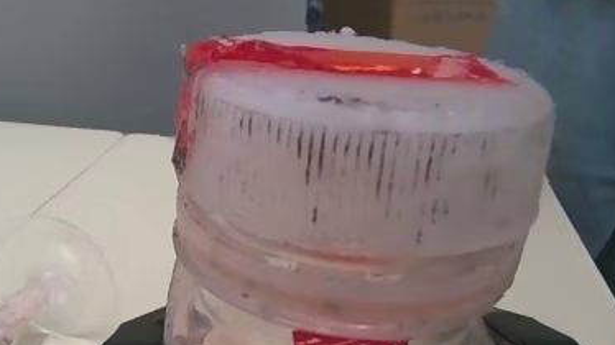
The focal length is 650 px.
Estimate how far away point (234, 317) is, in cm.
6.7
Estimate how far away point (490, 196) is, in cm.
5.9
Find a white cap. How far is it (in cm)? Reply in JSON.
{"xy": [393, 183], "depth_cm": 5.7}
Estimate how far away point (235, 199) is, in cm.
6.1
